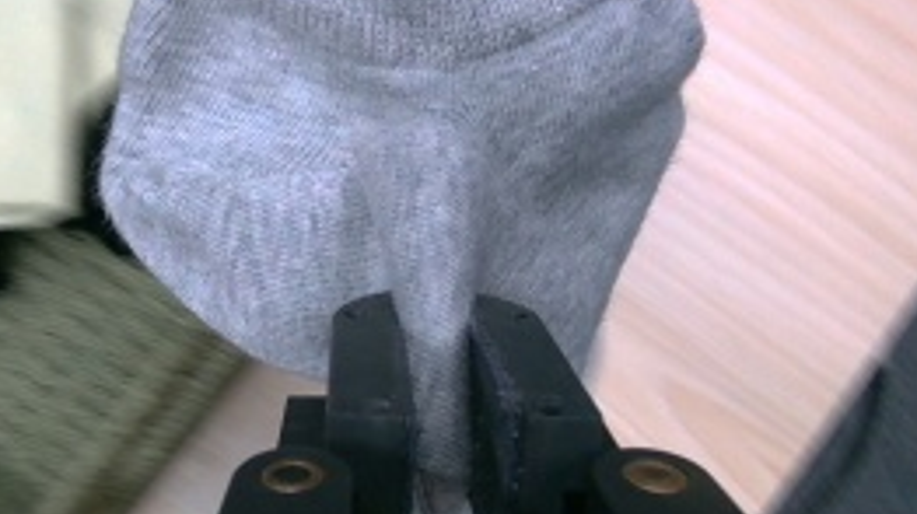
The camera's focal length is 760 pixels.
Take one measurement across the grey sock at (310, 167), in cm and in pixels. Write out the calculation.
Actual span ~ 8.5 cm
Edge pixels: (120, 96), (614, 281)
Span in the image = sqrt((614 - 120)**2 + (281 - 96)**2) = 528 px
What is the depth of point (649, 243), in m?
0.289
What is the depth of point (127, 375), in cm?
28.8
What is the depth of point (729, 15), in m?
0.291
